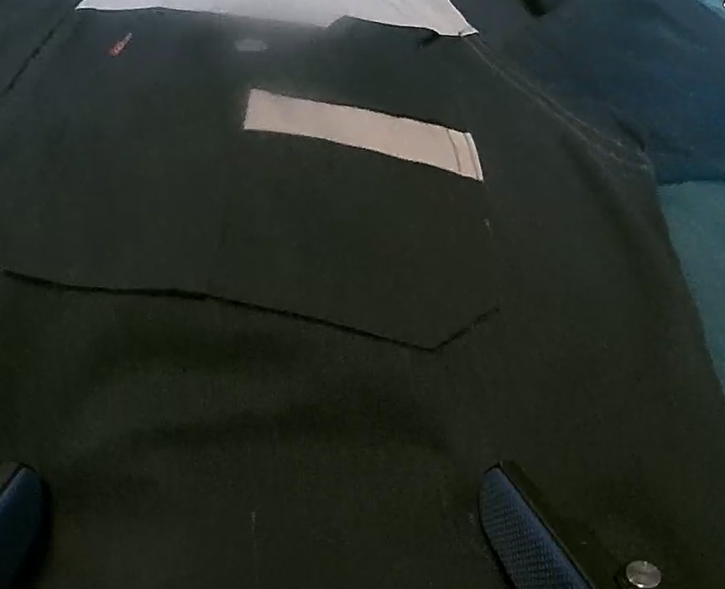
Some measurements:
Query: Which is nearer to the camera, would you say: the point at (216, 174) or the point at (506, 175)?
Result: the point at (216, 174)
Query: How far is the point at (51, 101) from where the picture was taken? Round it.
Result: ~14 cm
Query: Please tell me the depth of the point at (653, 383) as seen from the camera. Round it.
Result: ~13 cm
Query: Give an estimate of the distance between the point at (506, 175) and the point at (348, 54). Round it.
Result: ~8 cm
Query: Which sits in front relative to the camera, the point at (332, 226) or the point at (628, 147)?
Result: the point at (332, 226)
Query: Distance of the point at (348, 54) from camera < 27 cm?
Result: yes
